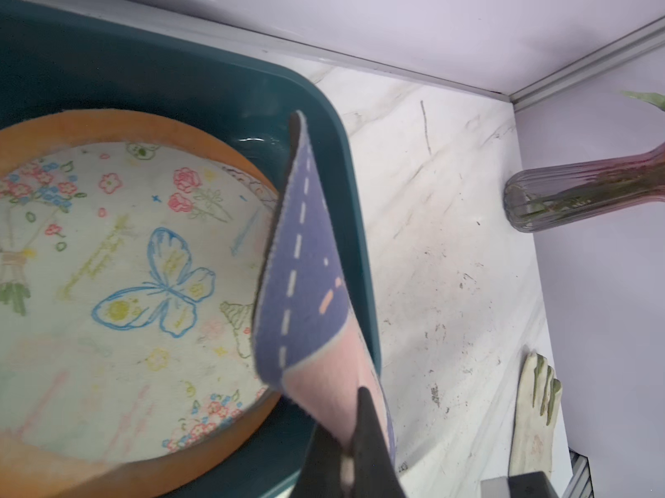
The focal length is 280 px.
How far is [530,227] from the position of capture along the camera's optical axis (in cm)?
45.4

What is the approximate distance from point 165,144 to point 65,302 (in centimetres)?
10.1

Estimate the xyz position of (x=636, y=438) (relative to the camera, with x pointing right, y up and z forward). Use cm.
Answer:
(55.3, -32.3, 47.1)

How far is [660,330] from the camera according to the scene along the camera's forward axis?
0.41 meters

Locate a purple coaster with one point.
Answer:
[303, 281]

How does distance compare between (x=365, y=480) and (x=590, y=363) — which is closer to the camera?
(x=365, y=480)

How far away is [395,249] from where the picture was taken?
0.33 metres

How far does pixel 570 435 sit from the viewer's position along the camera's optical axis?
0.56 meters

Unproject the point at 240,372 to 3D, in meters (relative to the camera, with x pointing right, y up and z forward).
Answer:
(-0.061, -0.079, 0.196)

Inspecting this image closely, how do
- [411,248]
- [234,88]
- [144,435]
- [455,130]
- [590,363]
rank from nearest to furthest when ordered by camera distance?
1. [144,435]
2. [234,88]
3. [411,248]
4. [455,130]
5. [590,363]

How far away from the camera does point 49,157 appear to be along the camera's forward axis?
0.15m

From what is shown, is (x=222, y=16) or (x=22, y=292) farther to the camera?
(x=222, y=16)

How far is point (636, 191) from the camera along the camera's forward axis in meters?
0.33

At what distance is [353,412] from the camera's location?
7.6 centimetres

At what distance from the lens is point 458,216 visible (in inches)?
15.34

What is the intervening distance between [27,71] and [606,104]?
68.7cm

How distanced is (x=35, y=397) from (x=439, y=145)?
1.402 ft

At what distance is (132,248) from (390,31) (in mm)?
314
